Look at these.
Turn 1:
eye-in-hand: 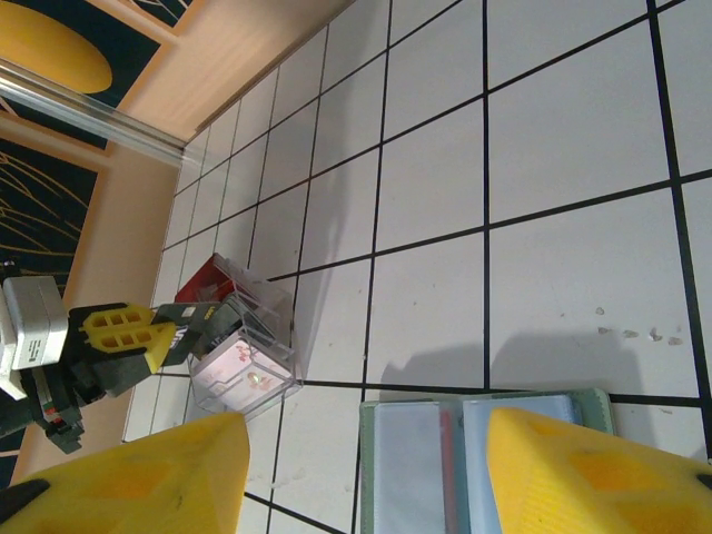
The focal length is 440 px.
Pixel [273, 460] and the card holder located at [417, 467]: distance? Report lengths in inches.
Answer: Just about 6.5in.
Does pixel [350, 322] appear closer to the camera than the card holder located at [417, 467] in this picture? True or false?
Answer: false
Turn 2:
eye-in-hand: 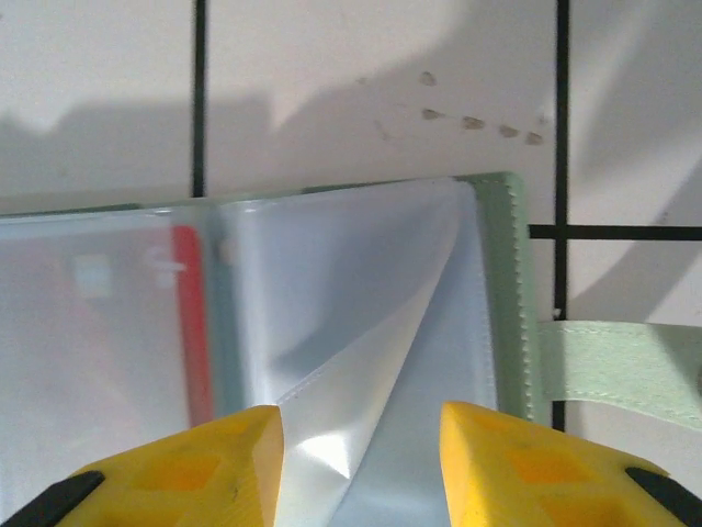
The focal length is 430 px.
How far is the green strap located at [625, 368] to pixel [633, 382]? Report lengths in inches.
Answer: Straight line: 0.2in.
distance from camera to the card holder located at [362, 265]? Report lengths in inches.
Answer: It's 4.7in away.
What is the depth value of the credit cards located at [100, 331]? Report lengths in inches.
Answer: Its depth is about 4.4in.
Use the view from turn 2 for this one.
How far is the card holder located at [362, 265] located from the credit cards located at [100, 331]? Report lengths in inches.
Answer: I get 2.8in.
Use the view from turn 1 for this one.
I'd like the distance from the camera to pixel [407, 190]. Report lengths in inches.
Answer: It's roughly 13.2in from the lens.
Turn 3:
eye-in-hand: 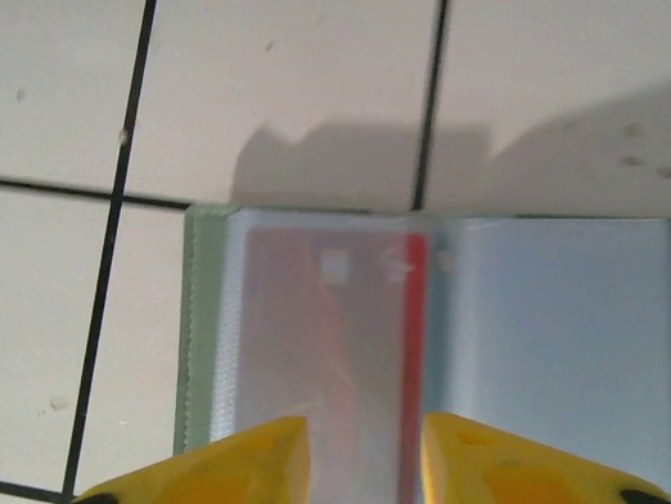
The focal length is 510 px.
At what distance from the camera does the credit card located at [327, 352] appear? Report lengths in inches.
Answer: Estimated at 6.0in.
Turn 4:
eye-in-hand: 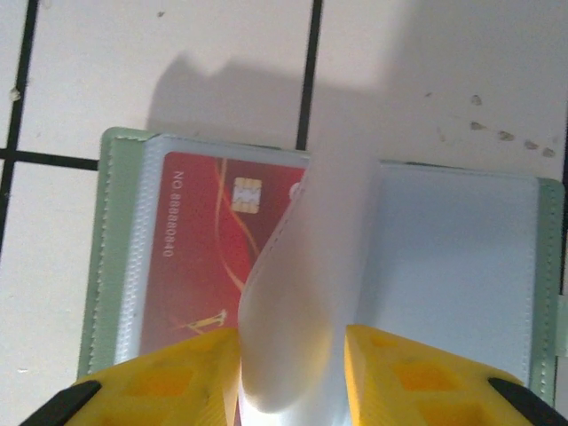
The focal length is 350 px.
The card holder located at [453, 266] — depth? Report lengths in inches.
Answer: Looks like 4.9in.
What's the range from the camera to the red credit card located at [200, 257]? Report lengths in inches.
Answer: The red credit card located at [200, 257] sits about 4.4in away.
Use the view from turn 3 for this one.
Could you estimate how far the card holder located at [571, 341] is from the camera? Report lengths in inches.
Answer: Close to 5.9in.
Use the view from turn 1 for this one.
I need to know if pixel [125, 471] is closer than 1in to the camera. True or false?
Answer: false
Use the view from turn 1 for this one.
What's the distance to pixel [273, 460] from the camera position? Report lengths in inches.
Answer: I'd say 14.8in.
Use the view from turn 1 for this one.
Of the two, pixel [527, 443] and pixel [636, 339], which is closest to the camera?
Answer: Pixel [527, 443].
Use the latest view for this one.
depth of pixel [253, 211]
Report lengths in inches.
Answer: It's roughly 4.4in from the lens.
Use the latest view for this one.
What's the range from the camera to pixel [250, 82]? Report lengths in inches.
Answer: Approximately 4.9in.
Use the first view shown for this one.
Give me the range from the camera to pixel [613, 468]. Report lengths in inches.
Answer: About 2.7in.
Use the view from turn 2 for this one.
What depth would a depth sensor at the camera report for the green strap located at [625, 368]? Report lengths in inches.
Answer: Roughly 4.7in from the viewpoint.
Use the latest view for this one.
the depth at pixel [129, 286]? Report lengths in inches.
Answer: Looks like 4.4in.
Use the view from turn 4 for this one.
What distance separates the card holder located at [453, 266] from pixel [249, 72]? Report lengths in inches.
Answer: Approximately 3.9in.
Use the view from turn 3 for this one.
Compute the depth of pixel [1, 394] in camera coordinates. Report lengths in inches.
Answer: Its depth is about 6.8in.
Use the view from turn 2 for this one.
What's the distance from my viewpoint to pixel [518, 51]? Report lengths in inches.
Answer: Roughly 4.7in from the viewpoint.
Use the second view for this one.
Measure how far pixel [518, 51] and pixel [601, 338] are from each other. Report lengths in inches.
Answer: Roughly 3.2in in a straight line.
